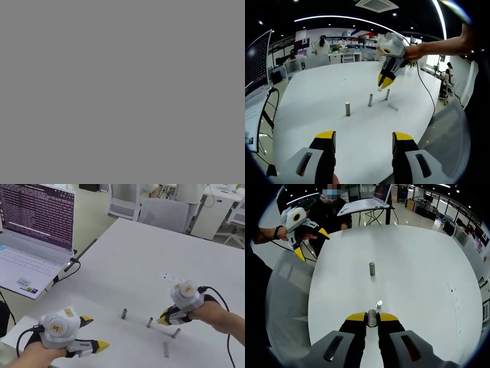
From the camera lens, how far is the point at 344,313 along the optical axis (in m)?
0.209

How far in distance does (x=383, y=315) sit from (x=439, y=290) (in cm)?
27.3

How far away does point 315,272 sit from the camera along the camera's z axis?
0.286 m

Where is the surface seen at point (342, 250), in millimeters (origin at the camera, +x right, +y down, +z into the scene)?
(-128, -119, 332)

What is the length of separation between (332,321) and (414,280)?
295mm

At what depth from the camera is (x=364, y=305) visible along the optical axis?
22.0cm

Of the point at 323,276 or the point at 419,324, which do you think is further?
the point at 323,276

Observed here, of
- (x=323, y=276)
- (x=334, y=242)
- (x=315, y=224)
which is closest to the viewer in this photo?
(x=315, y=224)

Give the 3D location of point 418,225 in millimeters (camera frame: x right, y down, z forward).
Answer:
(1581, -1729, 1939)

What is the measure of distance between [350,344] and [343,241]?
0.417m

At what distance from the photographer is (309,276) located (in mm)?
277

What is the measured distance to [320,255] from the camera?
33.2 centimetres

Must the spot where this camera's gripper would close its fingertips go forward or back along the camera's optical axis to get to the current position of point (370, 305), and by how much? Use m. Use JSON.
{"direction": "forward", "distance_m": 0.094}

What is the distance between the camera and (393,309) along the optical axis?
0.689 feet

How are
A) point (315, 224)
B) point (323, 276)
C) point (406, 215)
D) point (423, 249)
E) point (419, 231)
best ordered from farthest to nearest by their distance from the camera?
point (406, 215) → point (419, 231) → point (423, 249) → point (323, 276) → point (315, 224)

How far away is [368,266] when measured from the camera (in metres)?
0.282

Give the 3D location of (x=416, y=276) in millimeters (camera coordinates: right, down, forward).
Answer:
(161, -4, 255)

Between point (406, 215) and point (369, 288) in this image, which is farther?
point (406, 215)

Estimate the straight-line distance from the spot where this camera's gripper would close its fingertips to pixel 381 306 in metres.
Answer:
0.096

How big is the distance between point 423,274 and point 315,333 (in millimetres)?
437

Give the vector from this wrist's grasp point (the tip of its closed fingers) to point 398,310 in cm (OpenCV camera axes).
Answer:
(7.6, 3.2, 8.1)

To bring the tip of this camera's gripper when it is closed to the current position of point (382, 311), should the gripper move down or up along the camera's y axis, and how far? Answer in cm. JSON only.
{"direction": "down", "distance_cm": 3.3}

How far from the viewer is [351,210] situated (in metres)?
0.290

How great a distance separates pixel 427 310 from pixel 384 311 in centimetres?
14.4

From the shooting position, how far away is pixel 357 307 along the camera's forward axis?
0.217 metres

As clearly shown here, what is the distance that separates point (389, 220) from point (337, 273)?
566 millimetres
